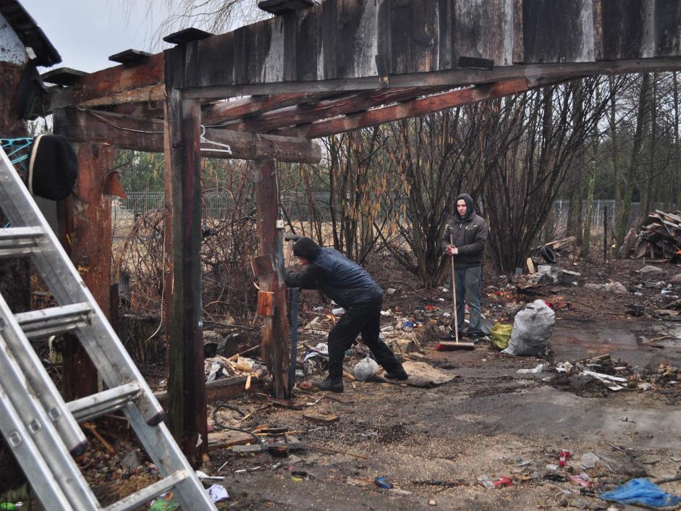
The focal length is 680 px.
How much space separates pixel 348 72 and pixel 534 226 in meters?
11.5

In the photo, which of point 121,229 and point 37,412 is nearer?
point 37,412

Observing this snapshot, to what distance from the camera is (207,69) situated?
5.22 metres

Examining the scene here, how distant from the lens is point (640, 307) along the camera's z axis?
40.1 feet

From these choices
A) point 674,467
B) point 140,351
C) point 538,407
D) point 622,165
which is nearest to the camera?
point 674,467

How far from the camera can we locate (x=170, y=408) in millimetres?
5491

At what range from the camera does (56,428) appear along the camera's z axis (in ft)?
7.84

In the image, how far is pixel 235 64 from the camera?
201 inches

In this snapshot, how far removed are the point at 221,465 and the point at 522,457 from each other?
2434 millimetres

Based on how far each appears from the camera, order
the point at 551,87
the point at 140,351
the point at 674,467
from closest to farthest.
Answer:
the point at 674,467 < the point at 140,351 < the point at 551,87

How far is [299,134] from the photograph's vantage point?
7.53 meters

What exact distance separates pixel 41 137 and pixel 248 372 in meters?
4.53

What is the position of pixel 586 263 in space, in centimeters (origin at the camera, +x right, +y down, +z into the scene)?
(693, 23, 1896)

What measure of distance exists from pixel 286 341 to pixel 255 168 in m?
1.88

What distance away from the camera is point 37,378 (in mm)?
2415

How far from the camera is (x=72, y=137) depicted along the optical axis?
571 cm

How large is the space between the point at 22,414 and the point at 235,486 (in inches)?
115

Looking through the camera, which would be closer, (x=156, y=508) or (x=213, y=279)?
(x=156, y=508)

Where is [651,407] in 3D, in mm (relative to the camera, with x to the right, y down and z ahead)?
(3108, 1513, 6716)

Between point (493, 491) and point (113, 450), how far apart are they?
9.83 ft

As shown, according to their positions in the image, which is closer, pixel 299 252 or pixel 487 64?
pixel 487 64

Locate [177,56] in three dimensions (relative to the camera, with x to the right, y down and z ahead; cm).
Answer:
(-128, -157, 538)

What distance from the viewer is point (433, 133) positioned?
1335 centimetres
